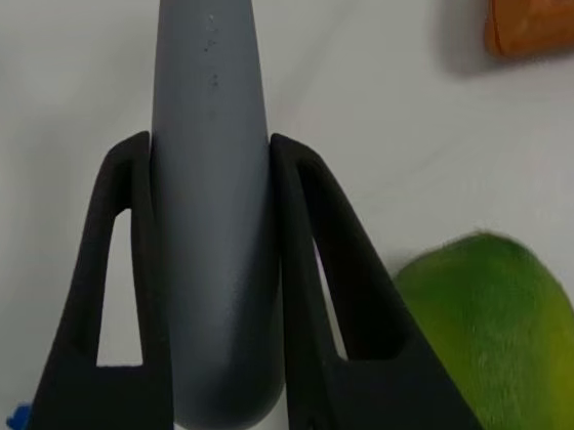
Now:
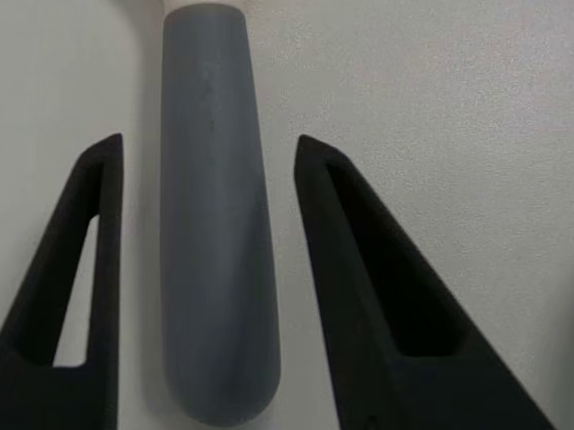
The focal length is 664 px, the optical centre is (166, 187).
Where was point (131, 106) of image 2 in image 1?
[117, 102]
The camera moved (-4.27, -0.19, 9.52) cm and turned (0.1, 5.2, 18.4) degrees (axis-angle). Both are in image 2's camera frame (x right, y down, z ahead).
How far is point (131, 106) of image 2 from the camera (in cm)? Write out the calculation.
Match in image 1: (117, 102)
Lens distortion: small
Without the rotation = (117, 102) rotated by (-0.1, -5.2, -18.4) degrees = (32, 132)
Disparity in x = 32 − 131 = -99 px
Pixels from centre = 32 − 166 = -134 px
Depth = (focal length × move right − pixels from centre × move ahead) / disparity = (664 × (-4.27) − (-134) × 9.52) / (-99) = (-2835.28 − (-1275.68)) / (-99) = -1559.6 / (-99) = 15.8 cm
